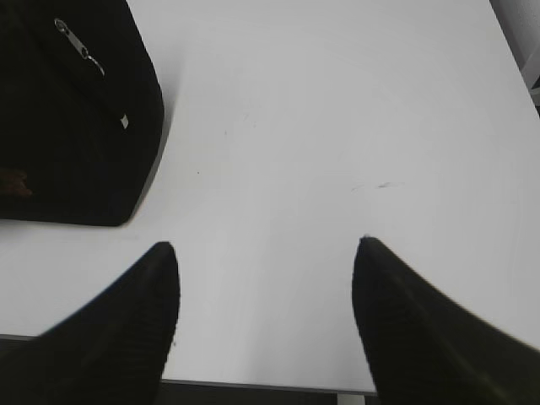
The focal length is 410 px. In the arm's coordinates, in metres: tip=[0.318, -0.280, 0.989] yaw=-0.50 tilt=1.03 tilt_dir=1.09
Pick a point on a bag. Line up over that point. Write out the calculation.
Bag: at (81, 101)
Going straight down, the gripper lands at: (273, 394)
Offset right in the image ≈ -0.142 m
Offset up in the image ≈ 0.190 m
Image right, in the arm's axes = (cos(yaw), sin(yaw)) = (cos(-0.50), sin(-0.50)) = (0.878, -0.479)
Image up, in the arm's axes = (-sin(yaw), cos(yaw)) = (0.479, 0.878)
Move = offset right · image right + offset up · image up = -0.142 · (0.878, -0.479) + 0.190 · (0.479, 0.878) = (-0.034, 0.235) m
New position = tip + move = (0.318, -0.280) + (-0.034, 0.235) = (0.284, -0.045) m
Length of the move = √((-0.034)² + 0.235²) = 0.237 m
Lined up to begin with (within 0.02 m)? 0.237 ≥ 0.02, so no
